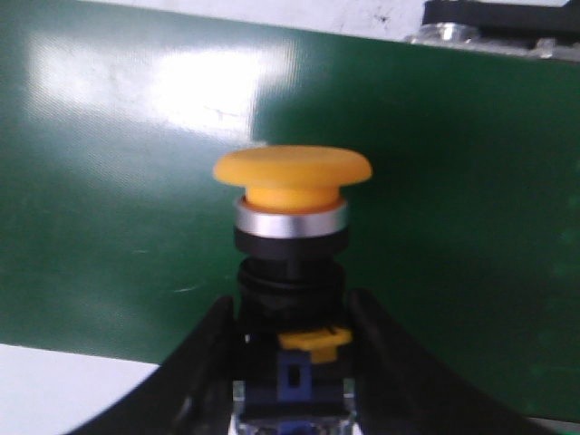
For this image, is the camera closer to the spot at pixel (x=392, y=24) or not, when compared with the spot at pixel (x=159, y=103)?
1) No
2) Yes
1) No

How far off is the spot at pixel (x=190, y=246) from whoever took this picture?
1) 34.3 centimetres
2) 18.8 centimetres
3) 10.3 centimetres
2) 18.8 centimetres

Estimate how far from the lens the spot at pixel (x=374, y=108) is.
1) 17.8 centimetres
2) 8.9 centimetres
1) 17.8 centimetres

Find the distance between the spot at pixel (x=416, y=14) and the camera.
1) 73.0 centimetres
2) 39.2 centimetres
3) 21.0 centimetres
3) 21.0 centimetres

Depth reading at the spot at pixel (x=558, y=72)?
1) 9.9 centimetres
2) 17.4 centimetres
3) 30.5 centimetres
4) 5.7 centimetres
2) 17.4 centimetres

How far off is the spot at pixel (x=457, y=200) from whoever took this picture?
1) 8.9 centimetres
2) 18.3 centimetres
2) 18.3 centimetres

